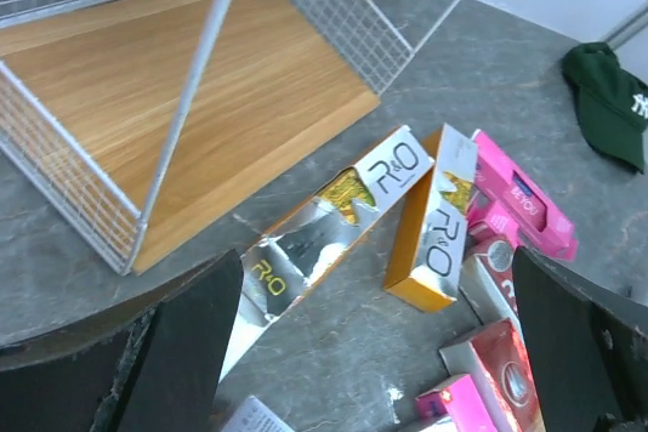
The horizontal offset in the image from the tool tip to the box at (424, 272) is 3.7 centimeters right.
The remaining forward travel before the fingers are even with the box at (424, 272) is 11.9 centimeters.
